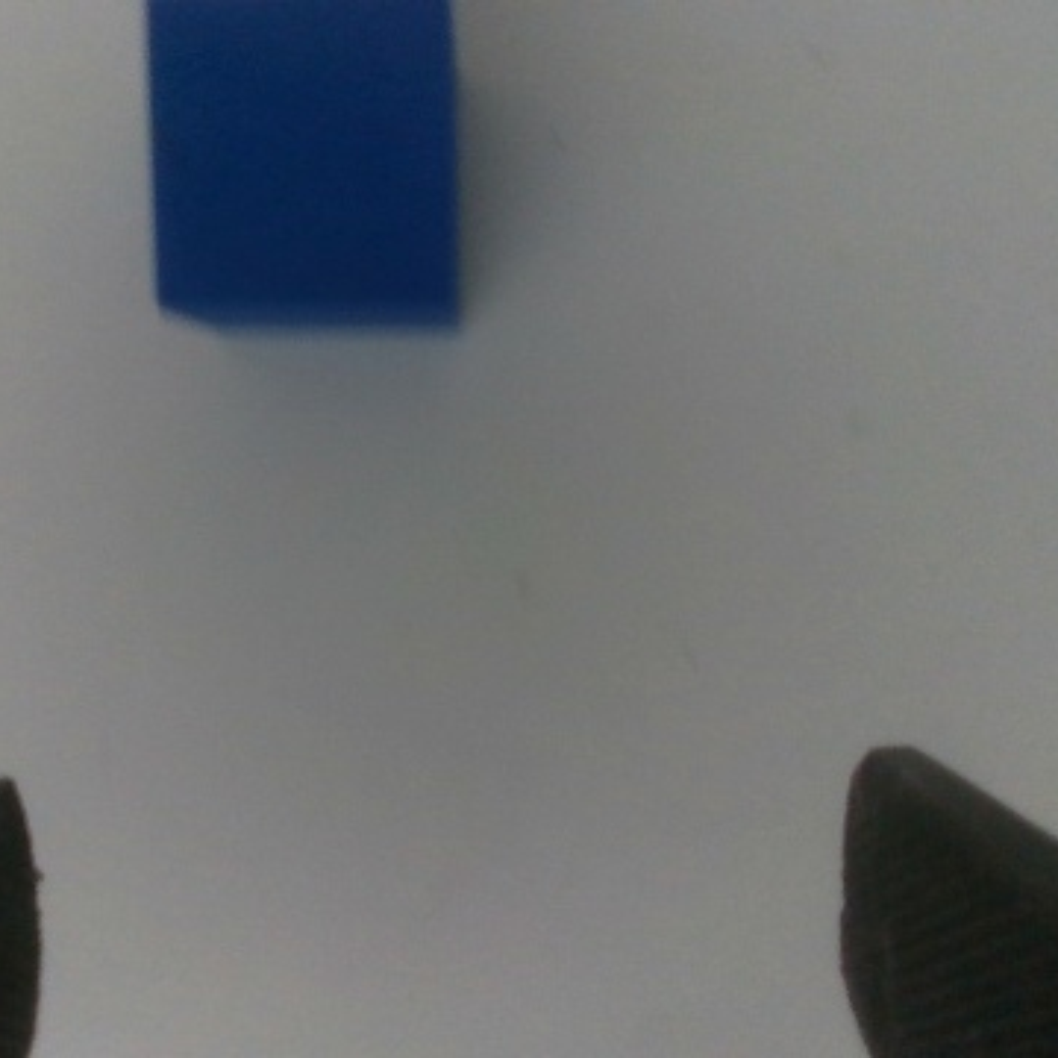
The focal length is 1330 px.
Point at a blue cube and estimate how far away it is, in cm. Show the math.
Position in the image: (301, 92)
Edge pixels: (154, 163), (454, 163)
Apparent size = 454 - 154 = 300 px
Actual size ≈ 4.7 cm
Depth = focal length · actual size / apparent size = 1330 · 4.7 / 300 = 20.8 cm
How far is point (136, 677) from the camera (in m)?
0.27
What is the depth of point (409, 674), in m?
0.27
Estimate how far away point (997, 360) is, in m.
0.26
